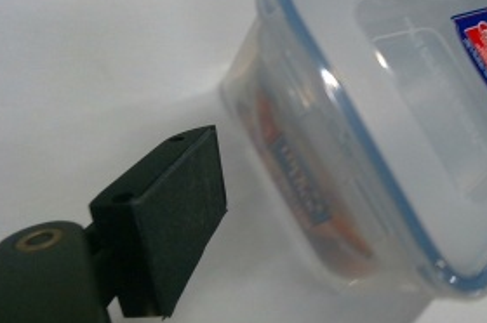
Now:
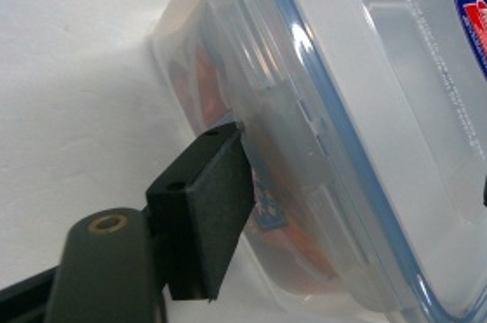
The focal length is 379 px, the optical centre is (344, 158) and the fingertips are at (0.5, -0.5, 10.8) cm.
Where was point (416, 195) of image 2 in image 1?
[425, 183]
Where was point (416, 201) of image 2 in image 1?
[425, 188]
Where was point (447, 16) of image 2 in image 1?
[449, 42]
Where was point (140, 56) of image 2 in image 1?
[214, 98]
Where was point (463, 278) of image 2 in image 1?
[471, 247]
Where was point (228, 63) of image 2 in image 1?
[279, 99]
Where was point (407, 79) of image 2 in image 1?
[415, 96]
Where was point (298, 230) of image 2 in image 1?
[339, 219]
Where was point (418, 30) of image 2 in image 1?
[421, 57]
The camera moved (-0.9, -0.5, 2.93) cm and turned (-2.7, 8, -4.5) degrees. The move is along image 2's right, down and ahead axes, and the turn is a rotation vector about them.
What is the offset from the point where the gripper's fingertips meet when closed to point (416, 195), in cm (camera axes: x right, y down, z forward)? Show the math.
Match in image 1: (425, 183)
Lens distortion: small
Corrected for the turn = (425, 183) rotated by (2.7, -8, 4.5) degrees = (369, 169)
Disparity in x = 369 − 416 = -47 px
Pixels from centre = 369 − 344 = 25 px
Depth = (focal length × move right − pixels from centre × move ahead) ÷ disparity = (379 × (-0.9) − 25 × 2.93) ÷ (-47) = (-341.1 − 73.25) ÷ (-47) = -414.35 ÷ (-47) = 8.8 cm
Right of the camera = (x − centre x) × depth ÷ focal length = (416 − 344) × 8.8 ÷ 379 = 1.7 cm
Down from the camera = (y − centre y) × depth ÷ focal length = (195 − 158) × 8.8 ÷ 379 = 0.9 cm
Offset = (right, down, depth) − fingertips = (1.7, 0.9, 8.8) − (0.5, -0.5, 10.8) = (1.2, 1.4, -2.0) cm
Between the fingers? yes
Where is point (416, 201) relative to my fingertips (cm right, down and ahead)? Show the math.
Match in image 1: (425, 188)
Lens distortion: small
Corrected for the turn = (425, 188) rotated by (2.7, -8, 4.5) degrees = (369, 174)
Disparity in x = 369 − 416 = -47 px
Pixels from centre = 369 − 344 = 25 px
Depth = (focal length × move right − pixels from centre × move ahead) ÷ disparity = (379 × (-0.9) − 25 × 2.93) ÷ (-47) = (-341.1 − 73.25) ÷ (-47) = -414.35 ÷ (-47) = 8.8 cm
Right of the camera = (x − centre x) × depth ÷ focal length = (416 − 344) × 8.8 ÷ 379 = 1.7 cm
Down from the camera = (y − centre y) × depth ÷ focal length = (201 − 158) × 8.8 ÷ 379 = 1.0 cm
Offset = (right, down, depth) − fingertips = (1.7, 1.0, 8.8) − (0.5, -0.5, 10.8) = (1.2, 1.5, -2.0) cm
Between the fingers? yes
